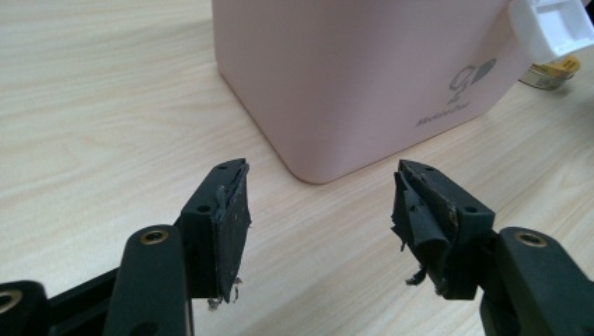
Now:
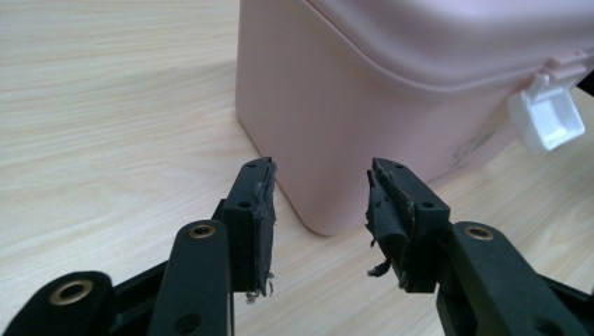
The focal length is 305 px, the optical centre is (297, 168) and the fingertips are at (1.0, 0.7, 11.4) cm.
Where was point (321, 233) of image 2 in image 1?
[311, 181]
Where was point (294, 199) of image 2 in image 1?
[281, 149]
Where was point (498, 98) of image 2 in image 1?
[497, 4]
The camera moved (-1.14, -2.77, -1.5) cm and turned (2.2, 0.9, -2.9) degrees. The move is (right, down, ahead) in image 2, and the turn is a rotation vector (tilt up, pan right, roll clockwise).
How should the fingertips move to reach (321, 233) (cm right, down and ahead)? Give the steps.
Same point in image 1: (311, 181)
Lens distortion: small
Corrected for the turn = (311, 181) rotated by (-2.2, -0.9, 2.9) degrees = (305, 193)
Parallax in y = 193 − 233 = -40 px
Pixels from centre = 193 − 168 = 25 px
Depth = (focal length × move down − pixels from centre × move ahead) ÷ parallax = (305 × (-2.77) − 25 × (-1.5)) ÷ (-40) = (-844.85 − (-37.5)) ÷ (-40) = -807.35 ÷ (-40) = 20.2 cm
Right of the camera = (x − centre x) × depth ÷ focal length = (321 − 297) × 20.2 ÷ 305 = 1.6 cm
Down from the camera = (y − centre y) × depth ÷ focal length = (233 − 168) × 20.2 ÷ 305 = 4.3 cm
From the fingertips = (right, down, depth) − fingertips = (1.6, 4.3, 20.2) − (1.0, 0.7, 11.4) = (0.6, 3.6, 8.8) cm
Is that point where the fingertips would close? no
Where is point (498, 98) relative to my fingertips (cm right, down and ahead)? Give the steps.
Same point in image 1: (497, 4)
Lens distortion: small
Corrected for the turn = (497, 4) rotated by (-2.2, -0.9, 2.9) degrees = (494, 30)
Parallax in y = 30 − 98 = -68 px
Pixels from centre = 30 − 168 = -138 px
Depth = (focal length × move down − pixels from centre × move ahead) ÷ parallax = (305 × (-2.77) − (-138) × (-1.5)) ÷ (-68) = (-844.85 − 207) ÷ (-68) = -1051.85 ÷ (-68) = 15.5 cm
Right of the camera ≈ 10.4 cm
Down from the camera ≈ -3.6 cm
From the fingertips = (right, down, depth) − fingertips = (10.4, -3.6, 15.5) − (1.0, 0.7, 11.4) = (9.4, -4.3, 4.1) cm
Is that point where the fingertips would close? no
